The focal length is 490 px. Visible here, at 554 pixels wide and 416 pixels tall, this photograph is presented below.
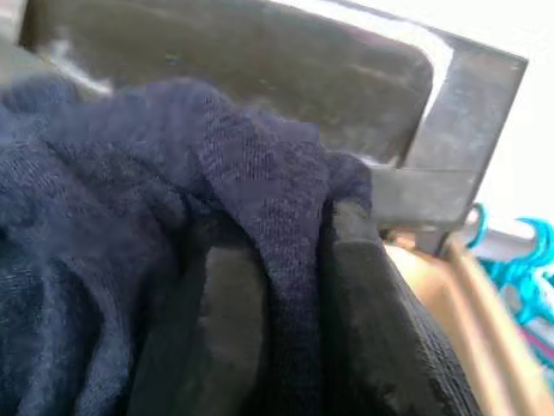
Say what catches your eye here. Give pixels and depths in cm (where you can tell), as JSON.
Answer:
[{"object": "raised grey lid", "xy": [220, 44]}, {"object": "navy garment", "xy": [76, 272], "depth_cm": 7.1}]

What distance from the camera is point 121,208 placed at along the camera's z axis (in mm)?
83

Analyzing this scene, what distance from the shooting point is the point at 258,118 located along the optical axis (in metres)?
0.084

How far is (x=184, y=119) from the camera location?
0.085m

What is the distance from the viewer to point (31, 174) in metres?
0.075

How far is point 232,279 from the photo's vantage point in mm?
63

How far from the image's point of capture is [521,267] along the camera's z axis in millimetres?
404

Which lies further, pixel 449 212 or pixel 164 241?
pixel 449 212

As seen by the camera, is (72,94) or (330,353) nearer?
(330,353)

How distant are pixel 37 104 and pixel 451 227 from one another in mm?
330

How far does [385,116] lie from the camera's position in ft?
1.214

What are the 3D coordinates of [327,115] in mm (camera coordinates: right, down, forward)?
(38, -70, 372)

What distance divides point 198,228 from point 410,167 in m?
0.317

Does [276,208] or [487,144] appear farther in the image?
[487,144]

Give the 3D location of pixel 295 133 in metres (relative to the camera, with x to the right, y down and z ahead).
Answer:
(0.003, -0.013, 0.086)

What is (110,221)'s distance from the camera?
3.09 inches

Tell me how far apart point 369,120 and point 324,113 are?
34mm
